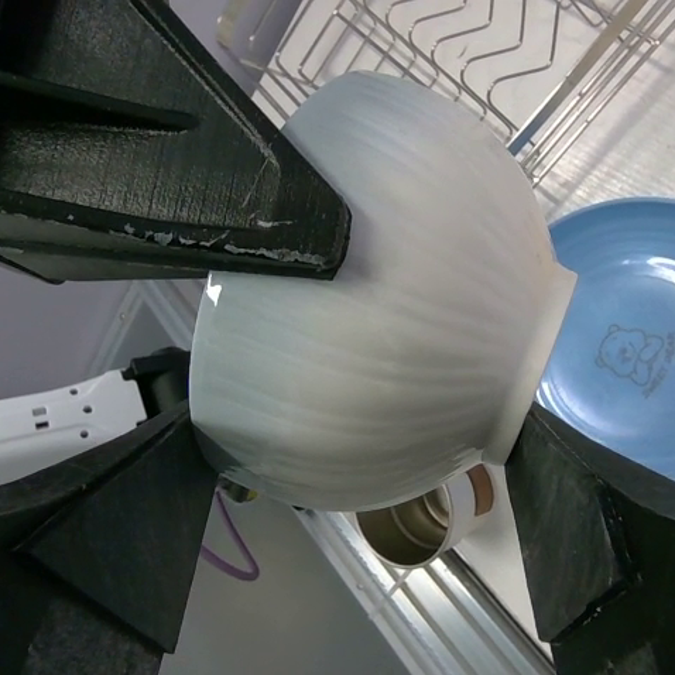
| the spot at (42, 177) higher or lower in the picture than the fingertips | Higher. |
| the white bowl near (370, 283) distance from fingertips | 0.054 m. |
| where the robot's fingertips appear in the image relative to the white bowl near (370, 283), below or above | Below. |
